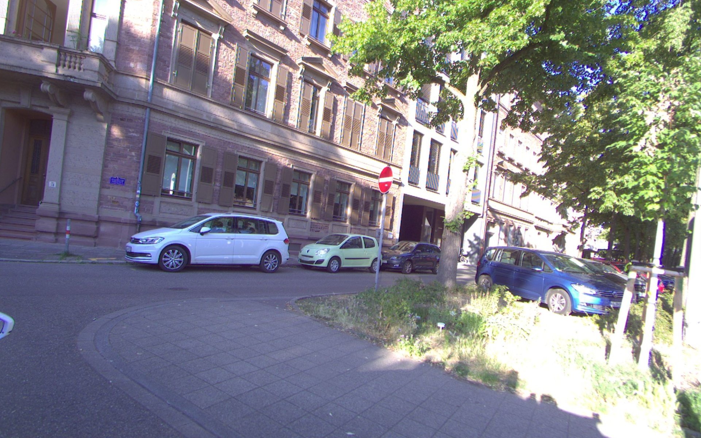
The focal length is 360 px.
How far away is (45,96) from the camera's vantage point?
1122cm

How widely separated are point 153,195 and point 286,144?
5.80m

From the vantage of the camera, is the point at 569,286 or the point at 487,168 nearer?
the point at 569,286

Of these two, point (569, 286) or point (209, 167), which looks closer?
point (569, 286)

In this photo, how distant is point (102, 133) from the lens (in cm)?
1159

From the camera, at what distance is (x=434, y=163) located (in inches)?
1187

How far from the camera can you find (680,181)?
4484 mm

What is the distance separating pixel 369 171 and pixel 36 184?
1384 centimetres

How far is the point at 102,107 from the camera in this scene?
11374mm

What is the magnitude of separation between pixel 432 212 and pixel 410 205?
2394 millimetres

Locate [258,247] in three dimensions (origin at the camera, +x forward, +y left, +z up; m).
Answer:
(10.67, 2.71, -0.80)

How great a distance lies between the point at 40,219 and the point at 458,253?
1333 centimetres

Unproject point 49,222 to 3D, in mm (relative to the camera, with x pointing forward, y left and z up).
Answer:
(11147, 9264, -103)

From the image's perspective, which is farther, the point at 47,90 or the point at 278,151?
the point at 278,151

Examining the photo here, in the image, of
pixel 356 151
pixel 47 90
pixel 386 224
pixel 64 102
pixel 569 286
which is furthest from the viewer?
pixel 386 224

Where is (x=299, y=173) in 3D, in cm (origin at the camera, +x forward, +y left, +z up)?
(1713, 241, 205)

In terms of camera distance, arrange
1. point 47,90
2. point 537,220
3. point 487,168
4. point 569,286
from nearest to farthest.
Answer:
1. point 569,286
2. point 47,90
3. point 487,168
4. point 537,220

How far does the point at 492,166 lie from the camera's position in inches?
1192

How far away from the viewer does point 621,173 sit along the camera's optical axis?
529 inches

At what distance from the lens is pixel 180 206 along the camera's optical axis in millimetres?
12936

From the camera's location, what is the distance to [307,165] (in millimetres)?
16723

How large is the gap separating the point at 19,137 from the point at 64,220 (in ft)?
11.2

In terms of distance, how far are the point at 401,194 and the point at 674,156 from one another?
17450 mm
